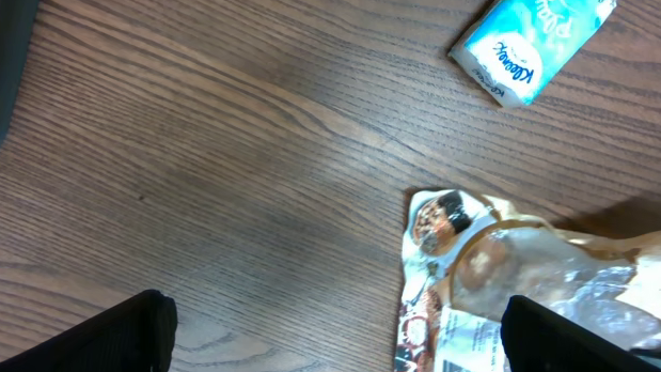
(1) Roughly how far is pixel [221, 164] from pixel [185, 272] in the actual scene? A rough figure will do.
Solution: 0.07 meters
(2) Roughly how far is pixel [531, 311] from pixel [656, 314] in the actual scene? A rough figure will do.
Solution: 0.16 meters
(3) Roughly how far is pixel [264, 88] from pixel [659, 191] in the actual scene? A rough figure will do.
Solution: 0.27 meters
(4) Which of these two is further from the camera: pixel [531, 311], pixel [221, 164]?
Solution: pixel [221, 164]
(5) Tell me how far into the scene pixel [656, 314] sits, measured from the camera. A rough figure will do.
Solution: 0.18 meters
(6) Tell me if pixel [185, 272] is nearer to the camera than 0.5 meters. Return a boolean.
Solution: true
